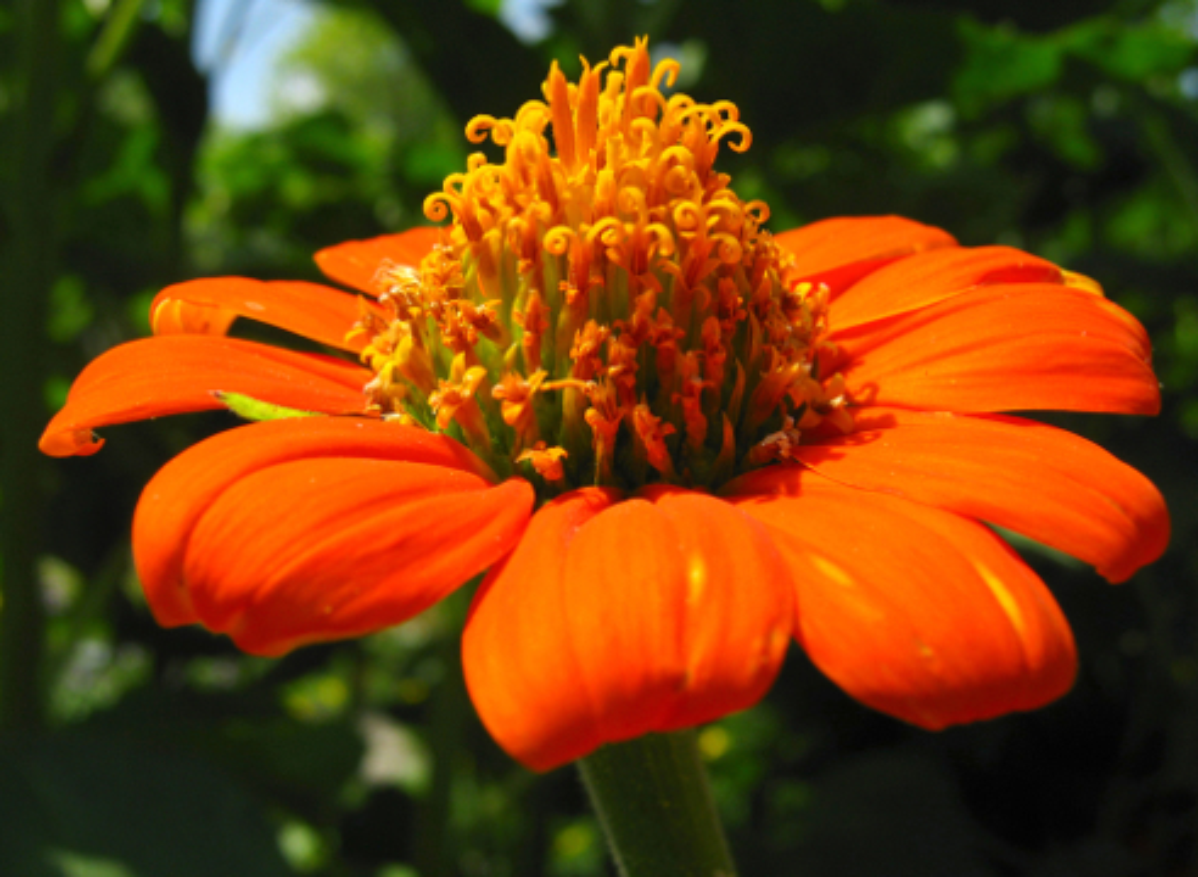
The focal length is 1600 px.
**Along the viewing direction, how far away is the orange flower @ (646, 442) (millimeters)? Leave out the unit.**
100

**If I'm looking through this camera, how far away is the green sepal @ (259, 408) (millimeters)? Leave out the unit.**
104

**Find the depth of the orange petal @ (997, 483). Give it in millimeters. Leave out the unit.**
92

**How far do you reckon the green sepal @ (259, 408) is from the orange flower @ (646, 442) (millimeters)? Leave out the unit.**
25

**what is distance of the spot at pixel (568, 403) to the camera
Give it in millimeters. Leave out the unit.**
102

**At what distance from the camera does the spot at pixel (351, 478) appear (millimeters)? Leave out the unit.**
90

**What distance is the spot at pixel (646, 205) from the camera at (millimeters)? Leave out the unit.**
107

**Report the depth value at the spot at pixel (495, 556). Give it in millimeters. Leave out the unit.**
89

